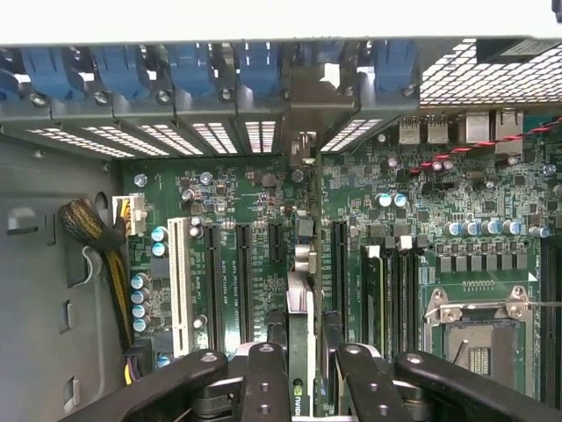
Find the distance between the motherboard at column 263, row 192 and the camera.
around 222 mm
camera to pixel column 411, row 35 distance pls
around 74 mm
How far away from the viewer does pixel column 328, row 158 sit?
around 224 mm
how far is pixel column 328, row 158 from the motherboard at column 263, row 192 in real life
around 47 mm
Depth reading at pixel column 299, row 186?
around 223 mm
Estimate the real-world distance between pixel column 110, row 106 and pixel column 192, row 240.
around 120 mm
Estimate depth: pixel column 192, row 240.
around 220 mm
